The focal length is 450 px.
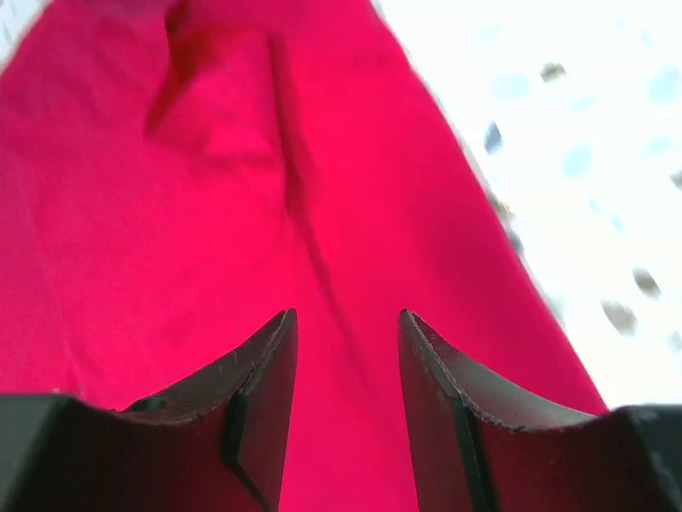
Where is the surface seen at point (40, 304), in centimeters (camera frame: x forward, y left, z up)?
(34.4, 23.0, -3.7)

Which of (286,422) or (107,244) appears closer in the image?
(286,422)

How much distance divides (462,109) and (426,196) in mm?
50

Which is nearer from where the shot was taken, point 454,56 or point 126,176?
point 454,56

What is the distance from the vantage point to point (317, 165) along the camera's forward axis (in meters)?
0.264

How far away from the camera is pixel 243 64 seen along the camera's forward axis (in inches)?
10.05

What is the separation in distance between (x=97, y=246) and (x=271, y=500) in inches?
11.04

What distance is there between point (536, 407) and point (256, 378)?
0.051 metres

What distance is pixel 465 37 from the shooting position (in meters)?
0.238

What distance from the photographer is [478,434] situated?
5.8 centimetres

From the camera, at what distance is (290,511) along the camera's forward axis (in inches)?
11.25

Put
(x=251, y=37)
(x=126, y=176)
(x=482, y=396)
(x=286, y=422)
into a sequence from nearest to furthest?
(x=482, y=396), (x=286, y=422), (x=251, y=37), (x=126, y=176)

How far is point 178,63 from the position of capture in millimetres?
287

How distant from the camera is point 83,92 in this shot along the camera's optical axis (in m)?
0.322

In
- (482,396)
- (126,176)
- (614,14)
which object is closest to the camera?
(482,396)

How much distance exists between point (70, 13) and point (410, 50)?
247 mm

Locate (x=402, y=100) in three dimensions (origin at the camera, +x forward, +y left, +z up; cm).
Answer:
(24.6, -3.4, 8.5)

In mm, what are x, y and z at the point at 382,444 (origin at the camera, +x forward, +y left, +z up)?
(263, -24, -112)

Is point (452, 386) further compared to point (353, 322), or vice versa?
point (353, 322)

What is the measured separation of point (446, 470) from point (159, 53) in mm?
311

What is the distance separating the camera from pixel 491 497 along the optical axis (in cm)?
5.9

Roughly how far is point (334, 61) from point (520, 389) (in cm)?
22.3

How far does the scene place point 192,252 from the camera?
0.977ft
